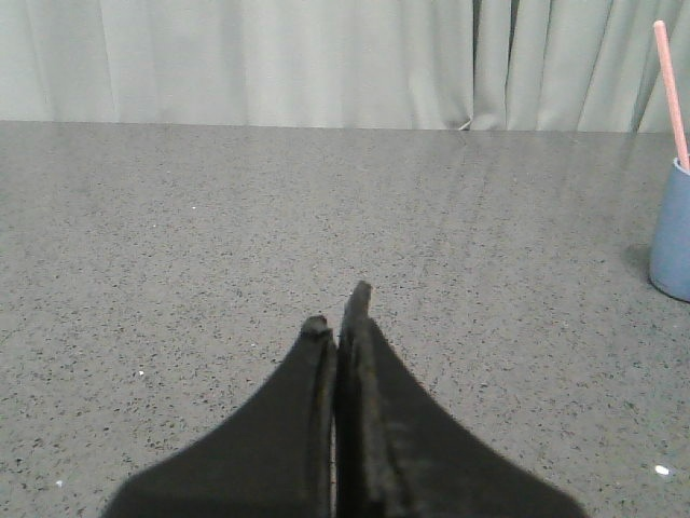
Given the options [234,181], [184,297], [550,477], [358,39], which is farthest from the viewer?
[358,39]

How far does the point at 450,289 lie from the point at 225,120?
49.1 centimetres

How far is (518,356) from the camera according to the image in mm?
368

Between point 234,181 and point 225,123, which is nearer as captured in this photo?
point 234,181

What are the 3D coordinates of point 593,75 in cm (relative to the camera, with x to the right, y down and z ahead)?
(37.8, -24.4, 81.5)

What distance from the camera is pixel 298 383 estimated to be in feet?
0.290

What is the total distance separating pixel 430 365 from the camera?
0.355m

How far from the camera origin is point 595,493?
27.7cm

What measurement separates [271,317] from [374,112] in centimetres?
49.6

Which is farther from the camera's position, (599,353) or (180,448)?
(599,353)

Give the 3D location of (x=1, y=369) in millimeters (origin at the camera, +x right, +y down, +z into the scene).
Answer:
(-215, 84, 333)

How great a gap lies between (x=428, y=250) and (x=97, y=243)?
0.981 ft

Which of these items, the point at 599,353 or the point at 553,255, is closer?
the point at 599,353

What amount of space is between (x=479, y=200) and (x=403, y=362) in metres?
0.294

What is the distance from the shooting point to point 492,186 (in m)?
0.635

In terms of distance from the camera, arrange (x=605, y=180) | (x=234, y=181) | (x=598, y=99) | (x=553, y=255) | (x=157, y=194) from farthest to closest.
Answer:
(x=598, y=99)
(x=605, y=180)
(x=234, y=181)
(x=157, y=194)
(x=553, y=255)

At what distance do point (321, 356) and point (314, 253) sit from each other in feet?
1.235

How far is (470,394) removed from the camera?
0.334 m

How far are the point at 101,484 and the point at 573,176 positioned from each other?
2.010ft

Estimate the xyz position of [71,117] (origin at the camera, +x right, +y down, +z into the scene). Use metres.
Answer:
(-0.392, -0.168, 0.762)

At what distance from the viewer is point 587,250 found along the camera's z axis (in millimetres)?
506

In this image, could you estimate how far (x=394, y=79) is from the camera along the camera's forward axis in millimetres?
788

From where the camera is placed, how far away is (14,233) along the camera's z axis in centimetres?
48.3
